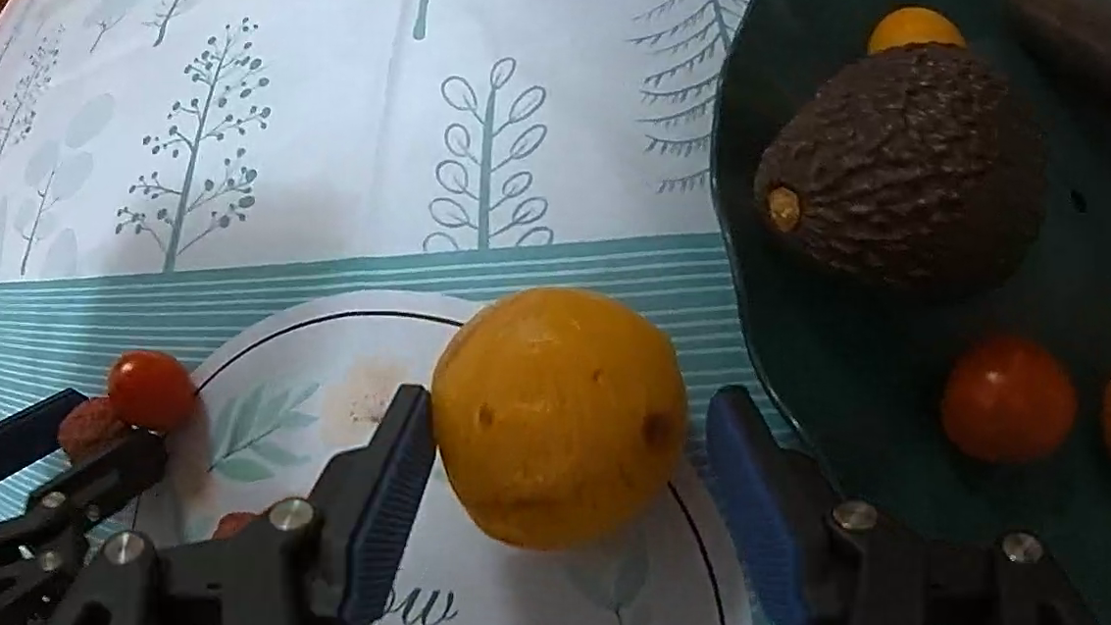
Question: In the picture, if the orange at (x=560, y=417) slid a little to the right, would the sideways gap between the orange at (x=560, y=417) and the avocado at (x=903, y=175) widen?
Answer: no

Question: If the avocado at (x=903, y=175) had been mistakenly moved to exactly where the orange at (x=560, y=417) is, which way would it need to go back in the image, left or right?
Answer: right

